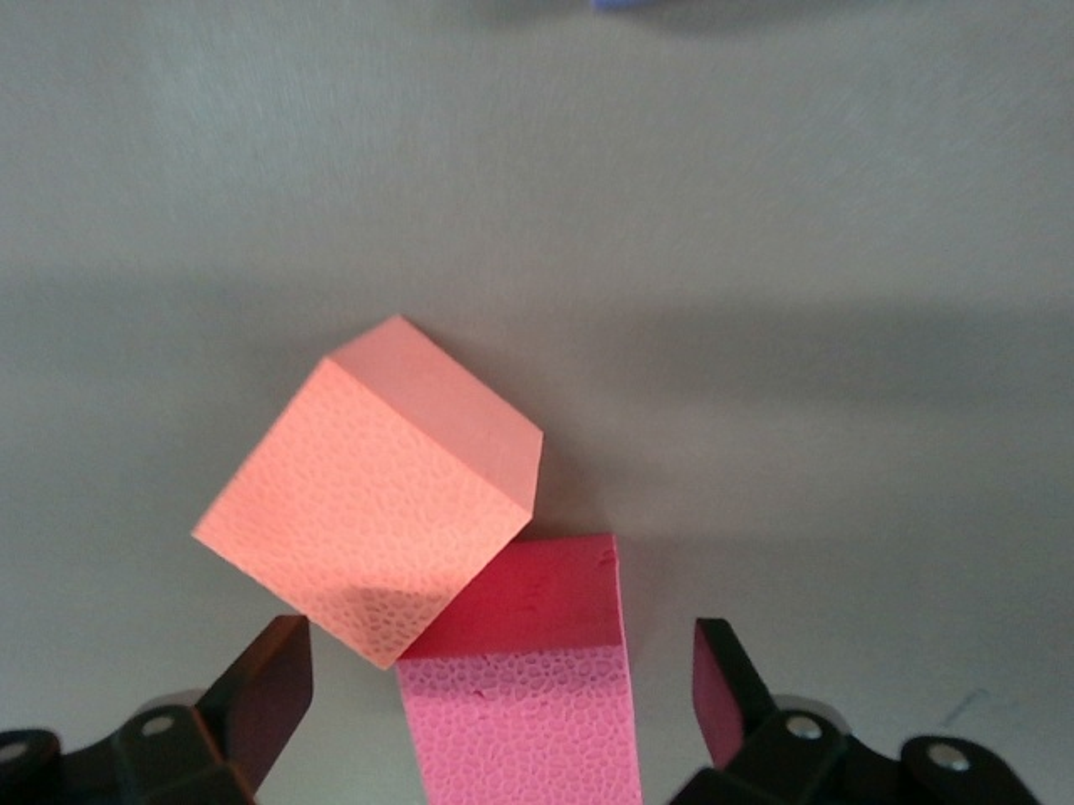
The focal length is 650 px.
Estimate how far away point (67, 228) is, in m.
0.200
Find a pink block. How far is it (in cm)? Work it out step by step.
Pixel: (390, 482)
Opposite edges: (282, 415), (483, 567)
Apparent span = sqrt((483 - 282)^2 + (567 - 415)^2) = 252 px
Actual span ≈ 5.8 cm
Distance from the camera = focal length * actual span / apparent span = 650 * 5.8 / 252 = 15.0 cm
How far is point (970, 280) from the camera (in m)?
0.191
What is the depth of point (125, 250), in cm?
20.1
